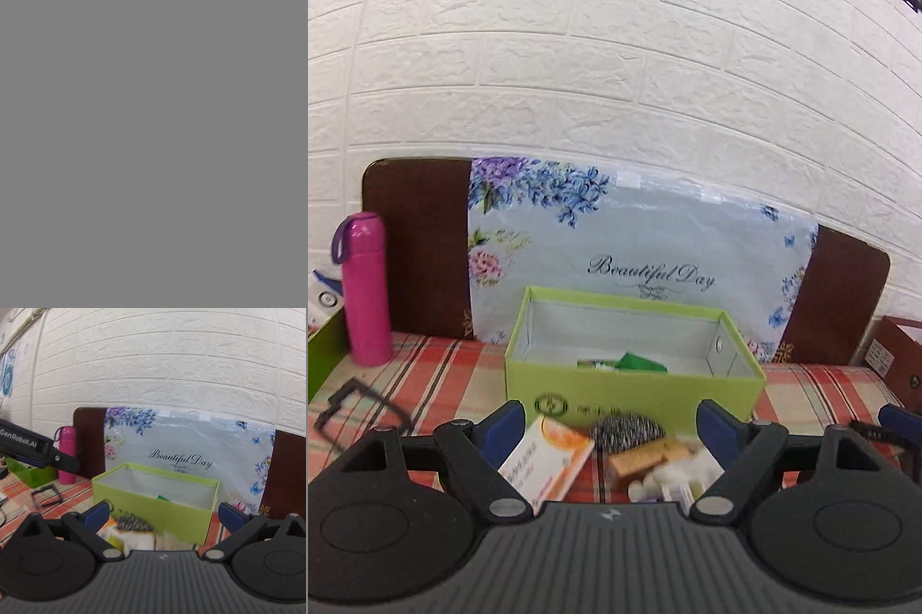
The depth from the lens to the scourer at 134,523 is 339 mm.
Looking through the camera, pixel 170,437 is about 459 mm away.
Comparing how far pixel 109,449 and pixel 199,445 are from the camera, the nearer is pixel 199,445.
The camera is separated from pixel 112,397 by 525 mm.
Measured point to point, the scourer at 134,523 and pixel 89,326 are 689 mm apart.
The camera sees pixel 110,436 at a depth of 526 mm.
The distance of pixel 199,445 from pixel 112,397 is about 315 mm.
